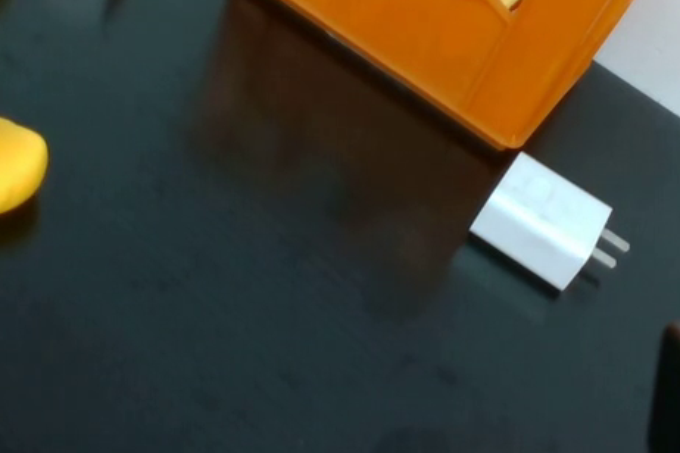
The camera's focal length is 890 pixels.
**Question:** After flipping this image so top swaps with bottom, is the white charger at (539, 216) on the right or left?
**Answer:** Right.

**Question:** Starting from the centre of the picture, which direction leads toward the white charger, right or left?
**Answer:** Right.

